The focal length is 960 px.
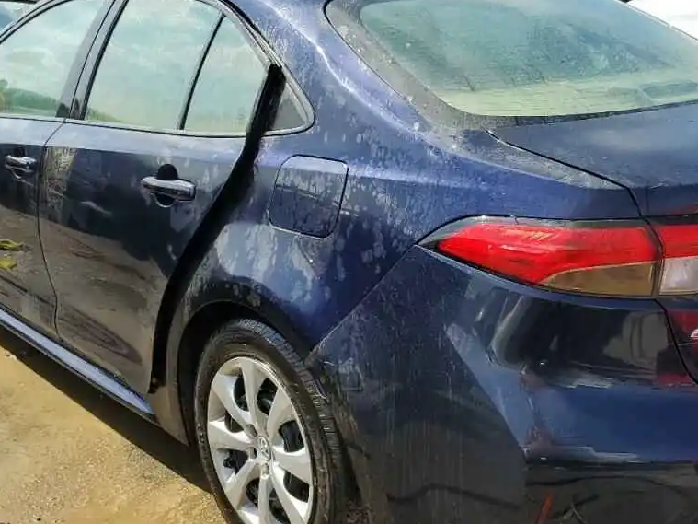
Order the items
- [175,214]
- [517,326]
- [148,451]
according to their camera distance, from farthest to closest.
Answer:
[148,451], [175,214], [517,326]

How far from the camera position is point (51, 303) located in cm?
347

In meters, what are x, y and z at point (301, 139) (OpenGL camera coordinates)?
(-0.12, 0.30, -2.37)

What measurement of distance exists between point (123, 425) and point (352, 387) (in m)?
1.80

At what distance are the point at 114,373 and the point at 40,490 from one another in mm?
469

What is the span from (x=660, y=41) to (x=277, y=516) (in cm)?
184

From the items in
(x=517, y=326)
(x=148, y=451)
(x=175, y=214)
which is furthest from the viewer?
(x=148, y=451)

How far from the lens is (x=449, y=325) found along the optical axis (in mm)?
1950

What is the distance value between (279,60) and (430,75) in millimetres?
420

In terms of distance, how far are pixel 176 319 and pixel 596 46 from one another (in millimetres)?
1446

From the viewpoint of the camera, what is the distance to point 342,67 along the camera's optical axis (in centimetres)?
236

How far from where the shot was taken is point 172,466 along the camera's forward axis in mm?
3350

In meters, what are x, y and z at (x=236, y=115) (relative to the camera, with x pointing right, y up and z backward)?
(-0.30, 0.39, -2.59)

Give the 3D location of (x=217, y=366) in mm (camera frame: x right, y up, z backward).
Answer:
(-354, -282, -2612)

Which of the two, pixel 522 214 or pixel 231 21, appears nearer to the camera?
pixel 522 214

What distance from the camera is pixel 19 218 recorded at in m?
3.54

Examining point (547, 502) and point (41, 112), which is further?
point (41, 112)

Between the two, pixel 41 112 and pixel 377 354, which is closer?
pixel 377 354

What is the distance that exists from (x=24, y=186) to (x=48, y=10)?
75 cm

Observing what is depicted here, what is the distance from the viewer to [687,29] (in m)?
5.56

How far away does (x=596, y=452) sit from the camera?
5.99 feet

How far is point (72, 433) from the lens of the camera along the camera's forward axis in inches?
143

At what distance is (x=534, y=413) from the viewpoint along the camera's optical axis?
185cm
